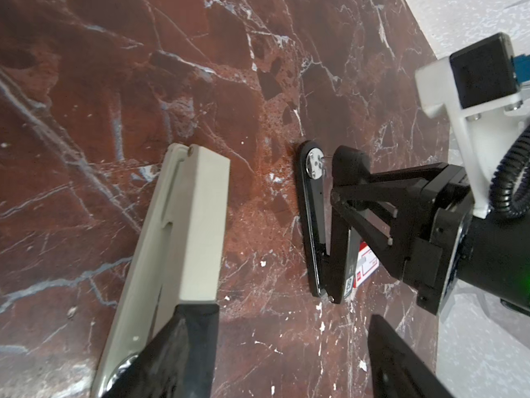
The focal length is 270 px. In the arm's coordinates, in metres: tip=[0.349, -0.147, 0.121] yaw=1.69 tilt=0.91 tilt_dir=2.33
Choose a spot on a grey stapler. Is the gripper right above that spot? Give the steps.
Grey stapler: pixel (178, 236)
Going straight down, the gripper lands at: (183, 286)
Offset right in the picture ≈ 0.005 m
Offset up in the picture ≈ 0.022 m
Picture right, in the arm's axes = (cos(yaw), sin(yaw)) = (cos(1.69), sin(1.69)) = (-0.119, 0.993)
Picture up, in the arm's axes = (-sin(yaw), cos(yaw)) = (-0.993, -0.119)
Move = offset right · picture right + offset up · picture up = 0.005 · (-0.119, 0.993) + 0.022 · (-0.993, -0.119) = (-0.022, 0.002) m
Target = tip + move = (0.349, -0.147) + (-0.022, 0.002) = (0.327, -0.145) m
Distance to move = √((-0.022)² + 0.002²) = 0.022 m
Lined up (within 0.02 m)? 0.022 ≥ 0.02, so no
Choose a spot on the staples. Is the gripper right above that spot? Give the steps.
Staples: pixel (366, 266)
Going straight down, the gripper lands at: (183, 286)
Offset right in the picture ≈ 0.283 m
Offset up in the picture ≈ -0.055 m, after correcting for the viewing angle (in raw pixels, the point is above the landing spot)
Picture right, in the arm's axes = (cos(yaw), sin(yaw)) = (cos(1.69), sin(1.69)) = (-0.119, 0.993)
Picture up, in the arm's axes = (-sin(yaw), cos(yaw)) = (-0.993, -0.119)
Move = offset right · picture right + offset up · picture up = 0.283 · (-0.119, 0.993) + (-0.055) · (-0.993, -0.119) = (0.021, 0.288) m
Target = tip + move = (0.349, -0.147) + (0.021, 0.288) = (0.370, 0.141) m
Distance to move = √(0.021² + 0.288²) = 0.289 m
Lined up (within 0.02 m)? 0.289 ≥ 0.02, so no
